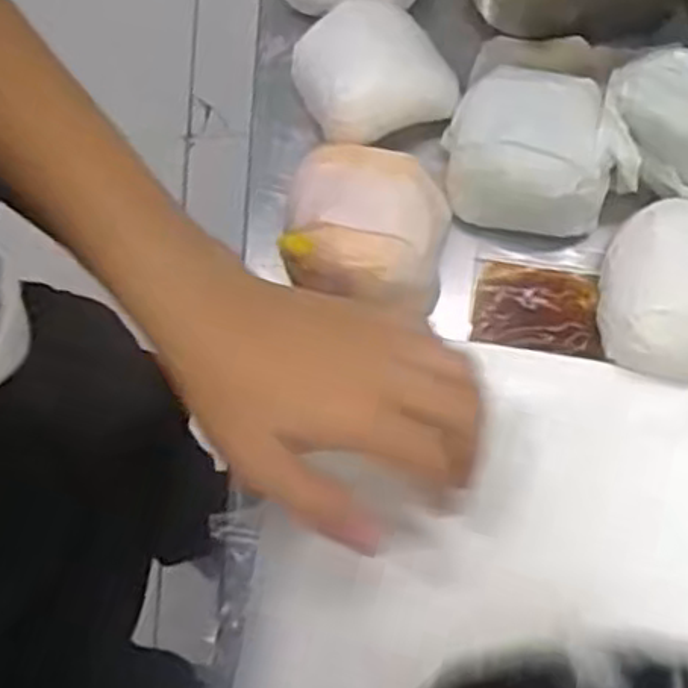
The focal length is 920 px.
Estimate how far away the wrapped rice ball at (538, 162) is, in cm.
47.4
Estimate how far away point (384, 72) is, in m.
0.469
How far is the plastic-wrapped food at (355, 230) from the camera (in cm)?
45.9
